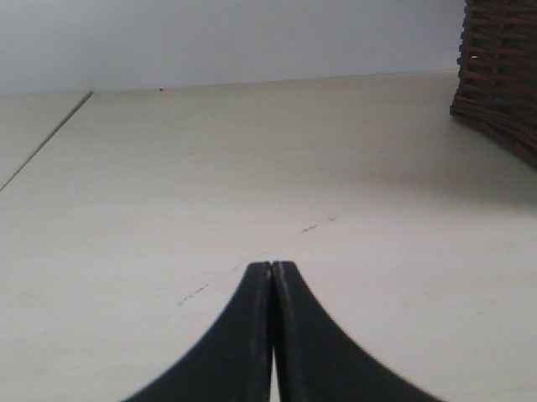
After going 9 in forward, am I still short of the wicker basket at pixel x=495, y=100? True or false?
true

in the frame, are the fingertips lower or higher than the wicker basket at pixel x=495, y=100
lower

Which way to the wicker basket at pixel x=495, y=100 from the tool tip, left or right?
right

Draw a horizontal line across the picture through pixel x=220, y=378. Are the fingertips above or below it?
above

